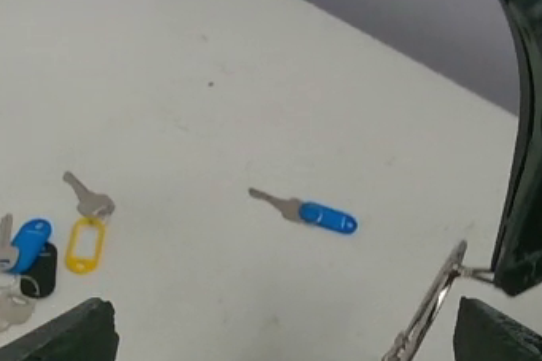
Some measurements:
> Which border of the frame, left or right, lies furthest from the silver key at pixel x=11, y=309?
right
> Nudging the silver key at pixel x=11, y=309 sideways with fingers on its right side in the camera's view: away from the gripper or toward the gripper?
away from the gripper
